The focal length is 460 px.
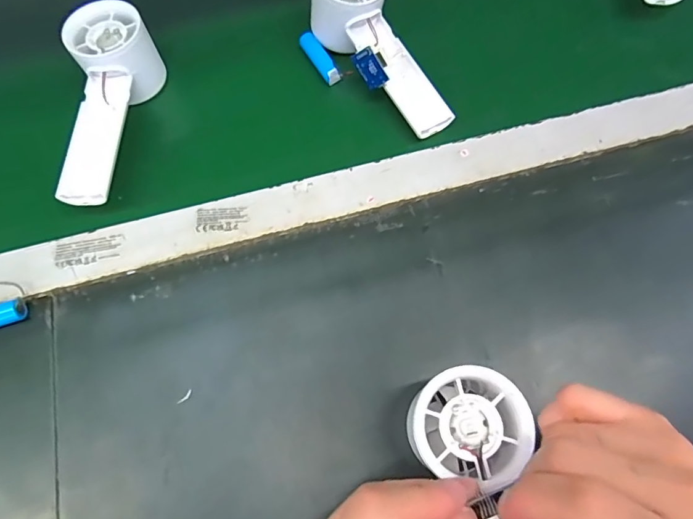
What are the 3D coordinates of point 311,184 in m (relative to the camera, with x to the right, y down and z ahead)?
(-0.025, -0.055, 0.338)

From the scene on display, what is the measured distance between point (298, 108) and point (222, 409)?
117.0 cm

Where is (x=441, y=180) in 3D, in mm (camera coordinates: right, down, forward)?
(69, -57, 334)

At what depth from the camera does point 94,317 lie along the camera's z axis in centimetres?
30.7

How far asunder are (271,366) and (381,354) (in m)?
0.069

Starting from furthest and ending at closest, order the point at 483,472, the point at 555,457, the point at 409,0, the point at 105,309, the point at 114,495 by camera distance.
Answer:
the point at 409,0
the point at 105,309
the point at 114,495
the point at 483,472
the point at 555,457

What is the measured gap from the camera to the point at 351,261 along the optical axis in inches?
12.21

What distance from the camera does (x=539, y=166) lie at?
1.093 feet

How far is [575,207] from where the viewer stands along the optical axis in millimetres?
322

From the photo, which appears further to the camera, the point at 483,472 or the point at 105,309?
the point at 105,309

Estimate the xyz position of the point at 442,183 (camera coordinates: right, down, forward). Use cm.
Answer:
(7.0, -5.5, 33.3)

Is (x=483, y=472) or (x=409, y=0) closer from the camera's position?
(x=483, y=472)

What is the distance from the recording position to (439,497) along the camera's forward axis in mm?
177

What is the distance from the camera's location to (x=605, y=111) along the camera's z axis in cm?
34.6

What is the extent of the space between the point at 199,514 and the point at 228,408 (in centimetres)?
5.6

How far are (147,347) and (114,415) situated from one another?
0.043 m

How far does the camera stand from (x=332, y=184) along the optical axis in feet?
1.104

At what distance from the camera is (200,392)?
28.7cm

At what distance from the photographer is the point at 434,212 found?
0.324 m

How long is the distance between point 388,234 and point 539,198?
112 mm

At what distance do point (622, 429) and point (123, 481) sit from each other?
0.855ft

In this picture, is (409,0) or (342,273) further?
(409,0)

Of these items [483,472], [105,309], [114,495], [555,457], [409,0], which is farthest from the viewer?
[409,0]
